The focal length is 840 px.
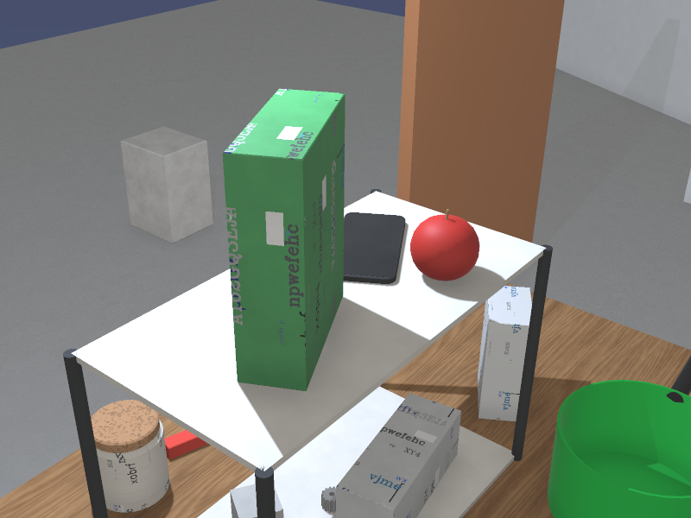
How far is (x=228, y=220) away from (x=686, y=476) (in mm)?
719

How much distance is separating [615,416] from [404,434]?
27.8cm

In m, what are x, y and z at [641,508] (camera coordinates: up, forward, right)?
(-0.261, 0.880, 0.310)

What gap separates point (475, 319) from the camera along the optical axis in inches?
53.75

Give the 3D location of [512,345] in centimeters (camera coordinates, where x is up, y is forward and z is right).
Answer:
(-11.2, 108.5, 21.6)

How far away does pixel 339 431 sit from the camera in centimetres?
111.4

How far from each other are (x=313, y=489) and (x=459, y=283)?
0.337 meters

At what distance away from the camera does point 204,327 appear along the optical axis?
78.8 centimetres

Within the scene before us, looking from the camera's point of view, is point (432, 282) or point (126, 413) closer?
point (432, 282)

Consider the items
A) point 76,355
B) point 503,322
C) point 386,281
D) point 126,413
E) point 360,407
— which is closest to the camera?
point 76,355

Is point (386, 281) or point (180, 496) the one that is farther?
point (180, 496)

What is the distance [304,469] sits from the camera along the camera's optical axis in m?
1.051

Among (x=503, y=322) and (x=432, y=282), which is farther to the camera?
(x=503, y=322)

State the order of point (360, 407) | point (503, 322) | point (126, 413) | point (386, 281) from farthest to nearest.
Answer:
point (360, 407), point (503, 322), point (126, 413), point (386, 281)

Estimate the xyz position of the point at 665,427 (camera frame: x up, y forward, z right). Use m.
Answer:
(-0.210, 1.047, 0.399)

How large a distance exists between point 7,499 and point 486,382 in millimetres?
617

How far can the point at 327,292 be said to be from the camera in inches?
29.71

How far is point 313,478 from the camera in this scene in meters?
1.036

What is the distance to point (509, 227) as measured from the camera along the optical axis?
2.649 m

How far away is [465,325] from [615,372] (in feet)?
0.788

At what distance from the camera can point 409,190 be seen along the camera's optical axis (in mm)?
2095

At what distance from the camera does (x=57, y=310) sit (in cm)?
258.9

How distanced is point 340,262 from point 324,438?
377 millimetres
